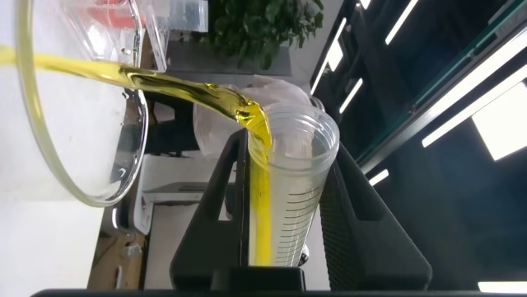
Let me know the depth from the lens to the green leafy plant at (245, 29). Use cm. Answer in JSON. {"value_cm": 261.0}
